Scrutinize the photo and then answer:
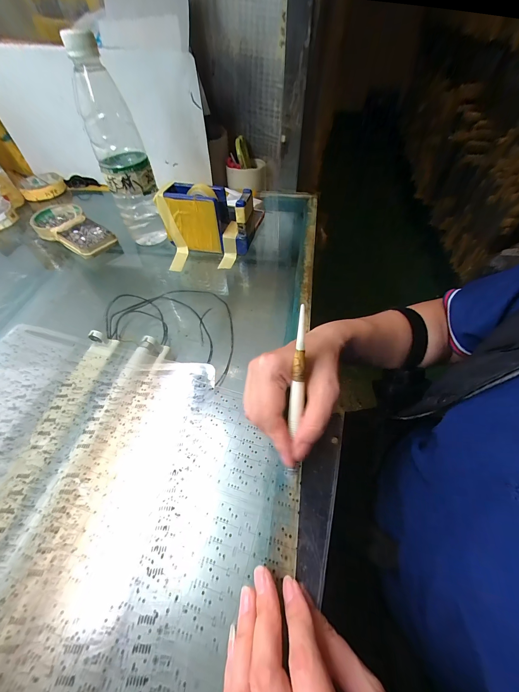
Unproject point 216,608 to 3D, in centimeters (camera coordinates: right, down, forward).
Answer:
(-2.9, 17.5, 17.6)

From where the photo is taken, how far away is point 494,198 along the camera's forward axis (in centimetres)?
105.3

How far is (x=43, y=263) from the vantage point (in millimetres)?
639

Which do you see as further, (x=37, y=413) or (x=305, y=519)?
(x=37, y=413)

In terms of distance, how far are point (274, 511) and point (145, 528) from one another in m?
0.101

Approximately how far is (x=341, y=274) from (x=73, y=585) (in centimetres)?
180.4

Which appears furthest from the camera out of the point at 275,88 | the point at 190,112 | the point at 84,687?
the point at 275,88

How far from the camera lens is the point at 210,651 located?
0.164m

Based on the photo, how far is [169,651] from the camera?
0.166 metres

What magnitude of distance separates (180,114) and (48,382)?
0.482 m

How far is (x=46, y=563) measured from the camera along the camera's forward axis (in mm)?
193

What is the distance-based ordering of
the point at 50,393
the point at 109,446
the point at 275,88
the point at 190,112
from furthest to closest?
the point at 275,88 > the point at 190,112 > the point at 50,393 > the point at 109,446

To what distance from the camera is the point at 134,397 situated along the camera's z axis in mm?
272

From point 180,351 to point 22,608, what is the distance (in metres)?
0.381

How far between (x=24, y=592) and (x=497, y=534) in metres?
0.316

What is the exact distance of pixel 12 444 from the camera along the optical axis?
0.247 metres

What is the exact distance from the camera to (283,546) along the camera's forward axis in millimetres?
195

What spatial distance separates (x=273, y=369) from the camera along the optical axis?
21.0 centimetres

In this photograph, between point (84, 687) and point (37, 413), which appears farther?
point (37, 413)

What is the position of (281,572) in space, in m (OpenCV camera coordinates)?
(0.016, 0.160, 0.187)

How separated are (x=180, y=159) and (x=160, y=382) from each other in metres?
0.475

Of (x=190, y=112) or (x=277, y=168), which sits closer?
(x=190, y=112)

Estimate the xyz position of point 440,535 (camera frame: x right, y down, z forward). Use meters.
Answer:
(0.141, 0.148, 0.206)
